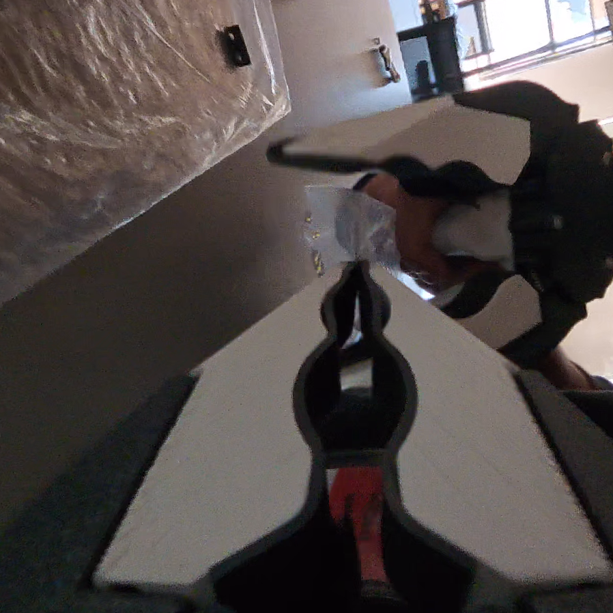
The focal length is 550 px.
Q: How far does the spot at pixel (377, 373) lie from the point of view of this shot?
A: 4.4 in
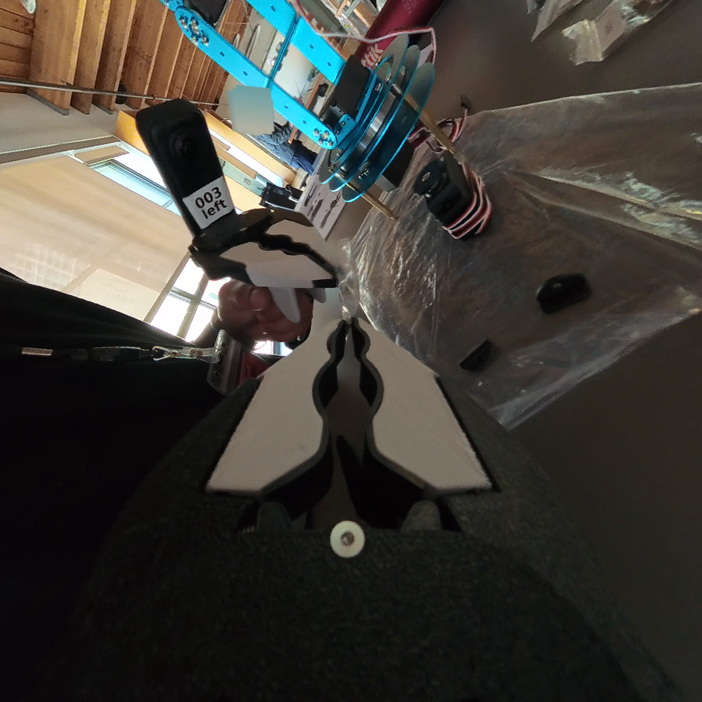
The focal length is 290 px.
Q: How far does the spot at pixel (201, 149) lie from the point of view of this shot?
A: 8.7 in
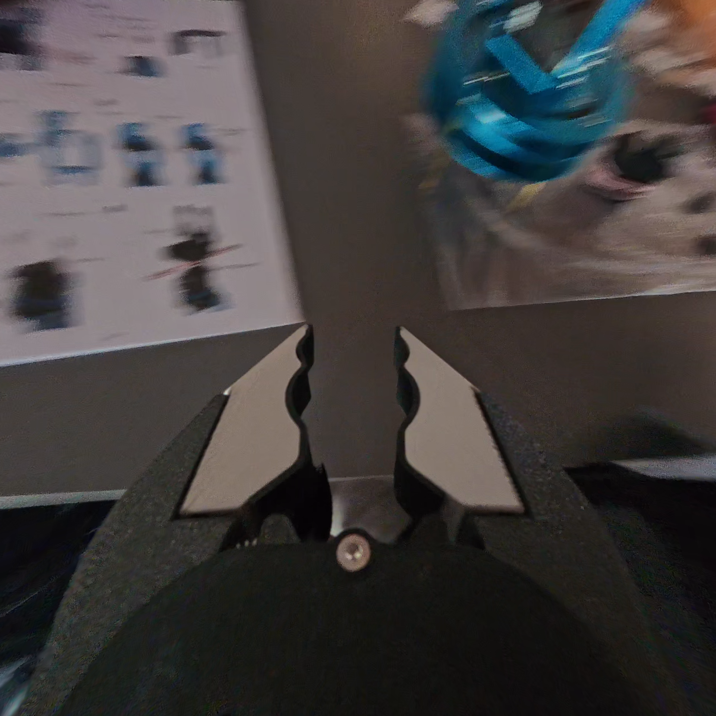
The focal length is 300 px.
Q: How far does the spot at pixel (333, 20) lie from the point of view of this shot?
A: 10.4 in
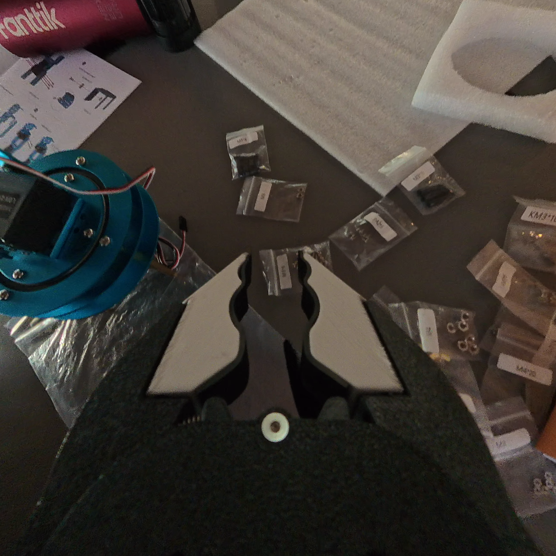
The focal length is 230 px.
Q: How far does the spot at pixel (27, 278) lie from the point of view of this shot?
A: 5.7 in
